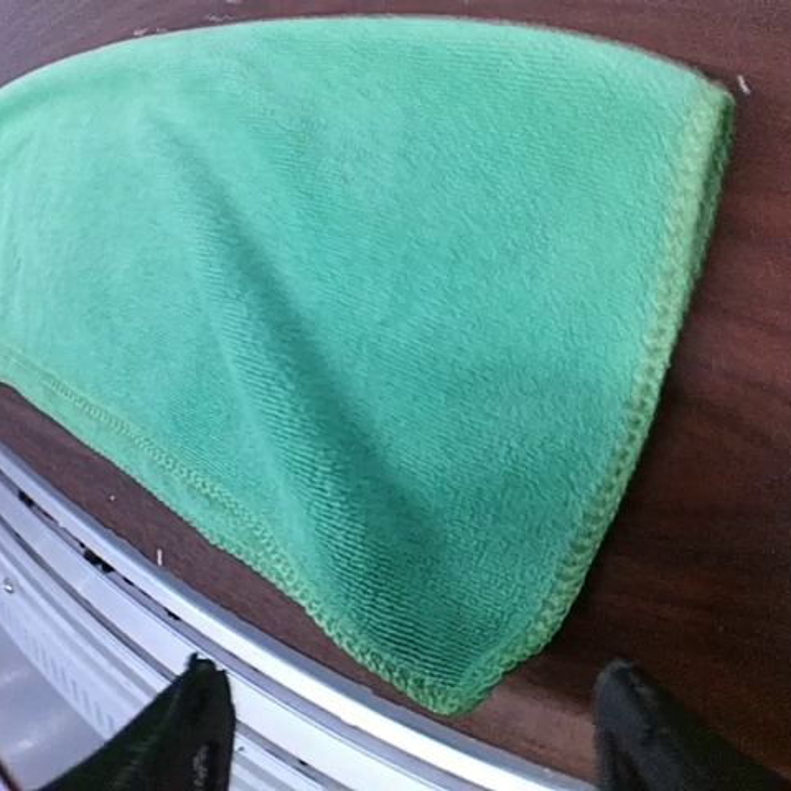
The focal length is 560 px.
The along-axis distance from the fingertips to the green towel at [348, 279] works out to 67 mm.
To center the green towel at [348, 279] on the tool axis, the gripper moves 14 mm to the left and 59 mm up.
